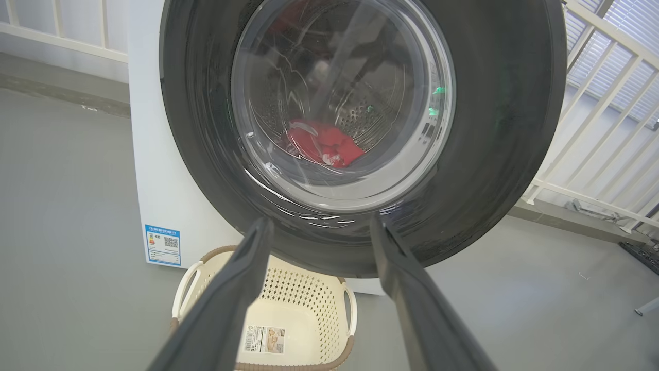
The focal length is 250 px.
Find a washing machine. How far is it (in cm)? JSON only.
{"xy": [408, 111], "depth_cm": 40.4}
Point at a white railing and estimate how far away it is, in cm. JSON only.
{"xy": [99, 50], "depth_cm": 81.6}
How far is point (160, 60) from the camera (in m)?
0.31
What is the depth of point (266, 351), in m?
0.45
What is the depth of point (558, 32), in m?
0.20
